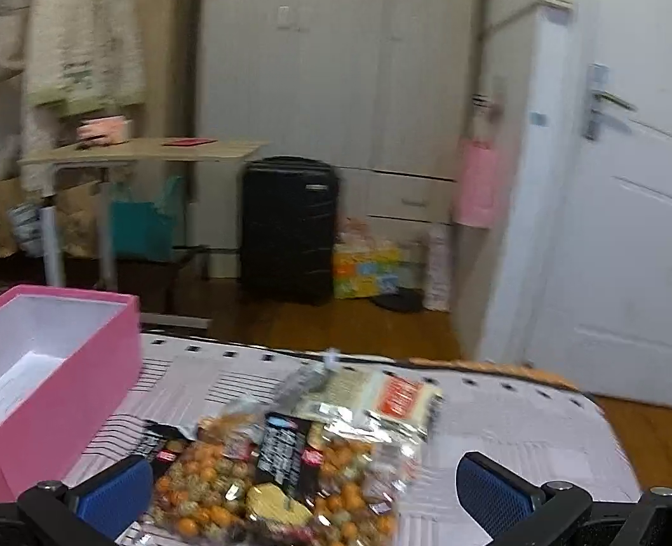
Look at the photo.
**I'd like the distance from the camera to pixel (87, 80). In mm, please.**
1412 millimeters

**Between the red label at (402, 399) and the black cracker packet at (279, 451), how far is it? In mm, please.**
166 millimeters

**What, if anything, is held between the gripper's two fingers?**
Nothing; the gripper is open and empty

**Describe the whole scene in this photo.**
Snack packets and an open pink box lie on a pale, patterned surface in an indoor room. Behind them are a small desk, a black suitcase and pale cabinets, with a white door on the right. Parts of a gripper show at the bottom edge.

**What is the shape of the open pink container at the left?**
Rectangular box

